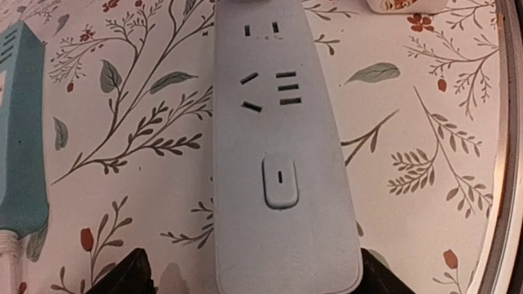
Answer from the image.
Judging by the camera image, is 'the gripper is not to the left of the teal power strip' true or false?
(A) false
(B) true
B
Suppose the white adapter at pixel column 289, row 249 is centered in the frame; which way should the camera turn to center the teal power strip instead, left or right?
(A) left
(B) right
A
